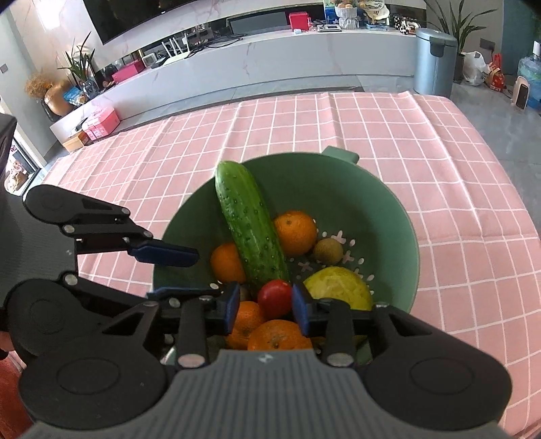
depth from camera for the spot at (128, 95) Roughly 156.3 cm
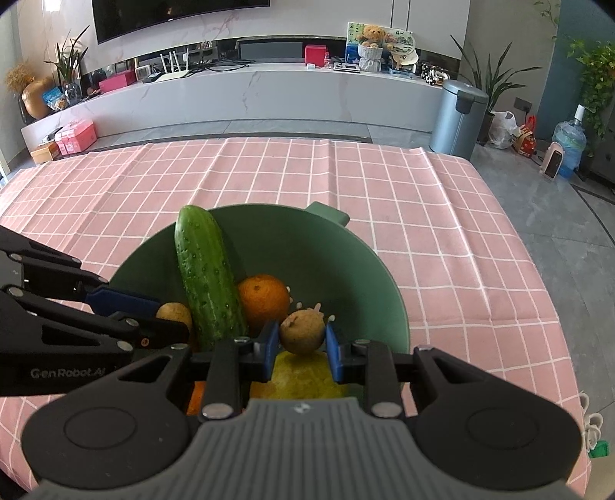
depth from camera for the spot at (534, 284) Roughly 26.9 cm
